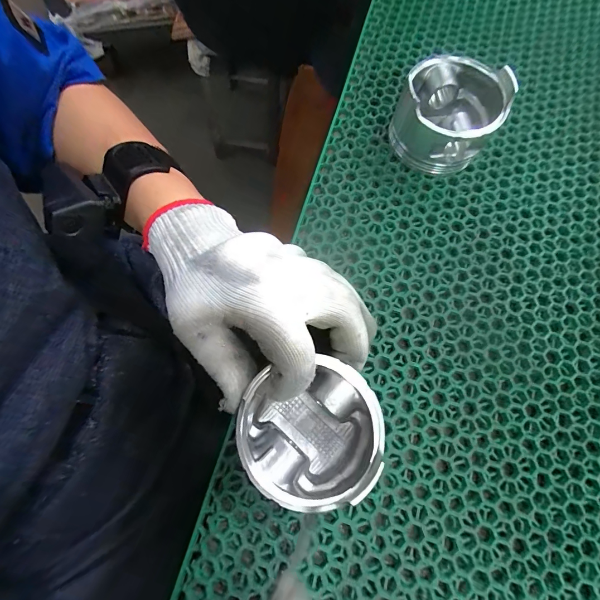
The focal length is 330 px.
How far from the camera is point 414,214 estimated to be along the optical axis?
0.27m

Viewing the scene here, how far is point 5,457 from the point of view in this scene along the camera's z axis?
20.3 cm

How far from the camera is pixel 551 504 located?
0.21m

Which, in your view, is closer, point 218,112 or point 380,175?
point 380,175

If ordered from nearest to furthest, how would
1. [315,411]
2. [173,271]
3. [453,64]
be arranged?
[173,271] → [315,411] → [453,64]

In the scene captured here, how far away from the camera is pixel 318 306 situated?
0.18 metres

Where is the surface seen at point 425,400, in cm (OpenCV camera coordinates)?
(8.6, 6.9, 22.5)

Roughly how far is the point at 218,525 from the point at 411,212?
0.853 ft

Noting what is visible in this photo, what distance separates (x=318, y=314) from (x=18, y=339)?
17.3 cm

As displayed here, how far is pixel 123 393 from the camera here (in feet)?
0.99

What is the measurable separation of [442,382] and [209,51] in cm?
84.2

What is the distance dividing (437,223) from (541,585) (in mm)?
244

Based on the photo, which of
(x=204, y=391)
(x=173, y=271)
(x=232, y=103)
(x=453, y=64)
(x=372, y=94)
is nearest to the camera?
(x=173, y=271)

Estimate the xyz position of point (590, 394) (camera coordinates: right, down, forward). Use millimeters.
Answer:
(202, 66, 228)

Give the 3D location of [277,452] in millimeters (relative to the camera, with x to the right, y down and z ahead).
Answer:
(-12, 81, 175)

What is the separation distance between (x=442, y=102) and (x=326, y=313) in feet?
0.72

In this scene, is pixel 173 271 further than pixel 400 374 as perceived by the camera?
No

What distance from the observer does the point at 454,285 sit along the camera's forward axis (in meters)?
0.25

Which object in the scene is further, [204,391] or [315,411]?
[204,391]

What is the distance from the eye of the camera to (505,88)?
240 millimetres

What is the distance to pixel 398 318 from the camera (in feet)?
0.79

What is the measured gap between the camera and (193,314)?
0.18 m

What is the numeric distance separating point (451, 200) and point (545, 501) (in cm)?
22.1
